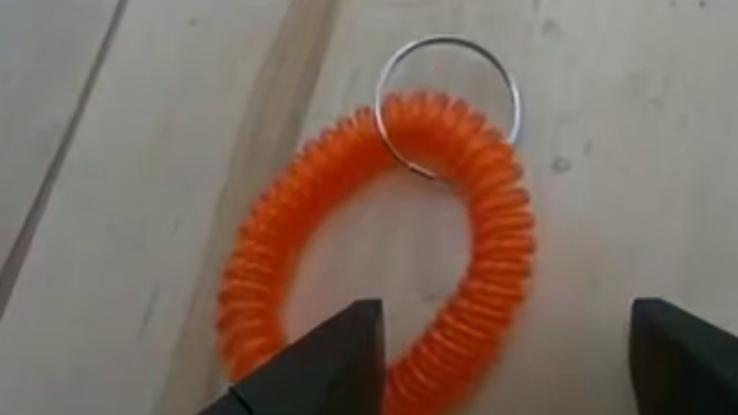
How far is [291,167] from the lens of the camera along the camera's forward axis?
0.12 metres

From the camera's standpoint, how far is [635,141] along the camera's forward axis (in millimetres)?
112

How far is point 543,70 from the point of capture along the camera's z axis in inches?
4.73

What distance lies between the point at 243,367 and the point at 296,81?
50mm

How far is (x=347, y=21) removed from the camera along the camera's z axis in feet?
0.44

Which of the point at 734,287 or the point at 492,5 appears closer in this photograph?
the point at 734,287

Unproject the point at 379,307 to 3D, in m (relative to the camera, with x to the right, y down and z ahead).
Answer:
(0.002, 0.014, 0.104)

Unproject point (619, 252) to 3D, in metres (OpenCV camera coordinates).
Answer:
(0.037, 0.007, 0.107)

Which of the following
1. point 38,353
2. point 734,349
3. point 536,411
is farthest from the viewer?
point 38,353

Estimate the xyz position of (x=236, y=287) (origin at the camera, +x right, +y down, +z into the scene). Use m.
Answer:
(-0.020, 0.012, 0.117)

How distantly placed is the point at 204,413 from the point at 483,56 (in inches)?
3.02

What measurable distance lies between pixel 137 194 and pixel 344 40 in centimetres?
4.5

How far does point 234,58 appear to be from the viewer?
0.14 meters

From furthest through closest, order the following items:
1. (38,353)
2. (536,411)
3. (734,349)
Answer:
(38,353), (536,411), (734,349)

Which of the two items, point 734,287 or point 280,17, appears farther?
point 280,17

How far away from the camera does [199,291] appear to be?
122 millimetres

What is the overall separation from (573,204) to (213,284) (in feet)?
0.19

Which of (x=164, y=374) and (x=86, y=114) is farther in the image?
(x=86, y=114)

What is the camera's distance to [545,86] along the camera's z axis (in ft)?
0.39

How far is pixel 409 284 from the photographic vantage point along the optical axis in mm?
114

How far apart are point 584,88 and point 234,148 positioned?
60 mm

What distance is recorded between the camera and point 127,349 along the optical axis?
0.12 meters
